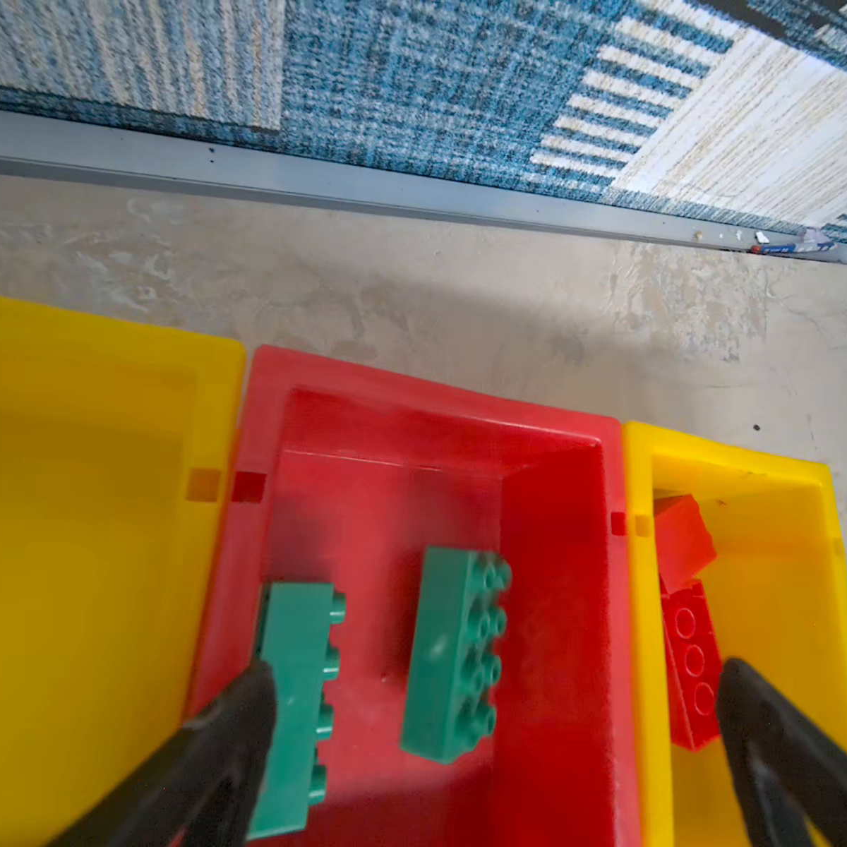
What's the grasp width for the green studded plastic brick at pixel [453, 668]? Use cm.
Answer:
3.2 centimetres, roughly.
How far is the green studded plastic brick at pixel [453, 668] from me, looking through this camera? Use cm.
Answer:
It's 16.1 centimetres away.
